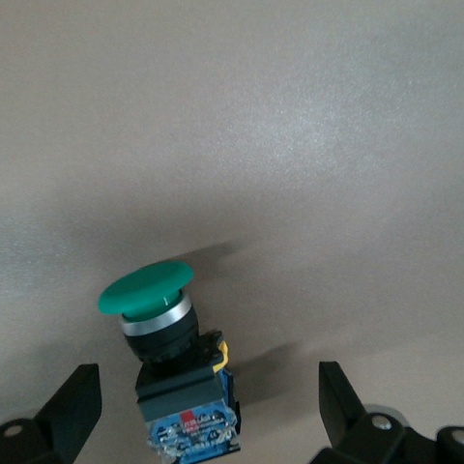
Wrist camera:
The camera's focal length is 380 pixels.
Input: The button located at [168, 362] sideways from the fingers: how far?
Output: left 1.5 cm
